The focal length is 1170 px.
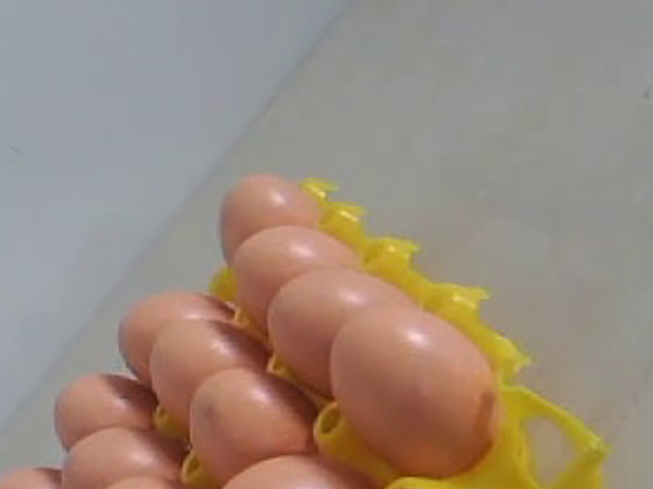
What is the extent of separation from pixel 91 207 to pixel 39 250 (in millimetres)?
39

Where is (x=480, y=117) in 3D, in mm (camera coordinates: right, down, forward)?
(65, -53, 506)

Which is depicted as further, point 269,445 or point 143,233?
point 143,233

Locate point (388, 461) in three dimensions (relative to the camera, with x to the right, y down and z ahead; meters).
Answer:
(0.018, 0.062, 0.335)

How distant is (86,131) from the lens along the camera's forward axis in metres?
0.655

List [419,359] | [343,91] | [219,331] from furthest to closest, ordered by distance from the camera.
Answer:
[343,91] → [219,331] → [419,359]

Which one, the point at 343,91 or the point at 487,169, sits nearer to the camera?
the point at 487,169

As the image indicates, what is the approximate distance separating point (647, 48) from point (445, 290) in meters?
0.143

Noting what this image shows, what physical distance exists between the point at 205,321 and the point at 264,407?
64 mm

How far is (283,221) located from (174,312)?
0.181 ft

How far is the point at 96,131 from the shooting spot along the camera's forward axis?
657 mm

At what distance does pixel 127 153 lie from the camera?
668mm

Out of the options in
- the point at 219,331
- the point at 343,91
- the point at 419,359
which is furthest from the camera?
the point at 343,91

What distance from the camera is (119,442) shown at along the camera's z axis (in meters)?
0.414

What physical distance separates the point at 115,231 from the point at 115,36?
4.43 inches

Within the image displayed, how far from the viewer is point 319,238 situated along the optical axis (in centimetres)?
40.7

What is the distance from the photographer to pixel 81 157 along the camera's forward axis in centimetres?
65.9

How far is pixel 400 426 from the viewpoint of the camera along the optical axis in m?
0.325

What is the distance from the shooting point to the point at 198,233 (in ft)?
2.141

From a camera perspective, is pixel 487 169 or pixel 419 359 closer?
pixel 419 359

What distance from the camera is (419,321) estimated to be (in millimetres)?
335

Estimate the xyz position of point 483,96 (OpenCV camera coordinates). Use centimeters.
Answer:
(6.7, -6.4, 51.6)

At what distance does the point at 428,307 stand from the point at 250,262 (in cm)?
7.1
